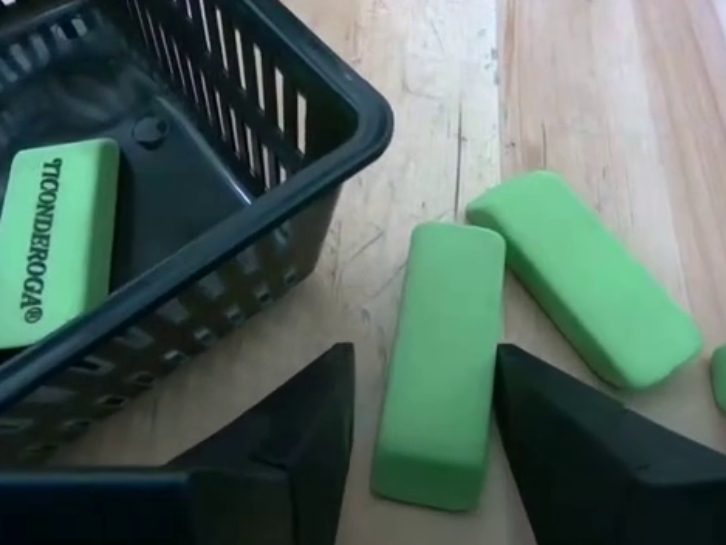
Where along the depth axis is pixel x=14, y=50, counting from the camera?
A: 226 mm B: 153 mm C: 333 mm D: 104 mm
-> B
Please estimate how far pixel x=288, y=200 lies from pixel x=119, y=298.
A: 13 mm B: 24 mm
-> B
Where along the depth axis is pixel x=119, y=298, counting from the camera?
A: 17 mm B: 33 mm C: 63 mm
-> C
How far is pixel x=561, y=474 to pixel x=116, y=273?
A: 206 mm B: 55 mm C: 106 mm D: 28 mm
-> C
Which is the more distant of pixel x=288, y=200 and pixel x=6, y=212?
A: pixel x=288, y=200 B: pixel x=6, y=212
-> B
